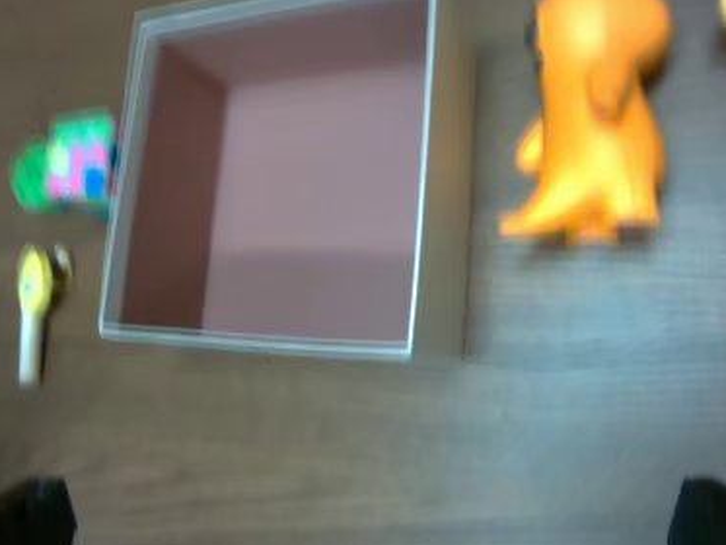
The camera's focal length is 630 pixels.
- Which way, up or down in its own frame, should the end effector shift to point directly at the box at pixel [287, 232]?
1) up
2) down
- 2
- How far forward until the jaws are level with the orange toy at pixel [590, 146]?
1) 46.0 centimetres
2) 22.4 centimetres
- 2
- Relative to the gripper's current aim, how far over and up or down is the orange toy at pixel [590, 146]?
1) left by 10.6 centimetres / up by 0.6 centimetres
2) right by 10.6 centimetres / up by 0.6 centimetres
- 2
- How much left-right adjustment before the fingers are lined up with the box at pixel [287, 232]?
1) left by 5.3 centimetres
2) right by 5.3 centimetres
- 1
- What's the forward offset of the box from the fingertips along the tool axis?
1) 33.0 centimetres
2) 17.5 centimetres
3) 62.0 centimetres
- 1
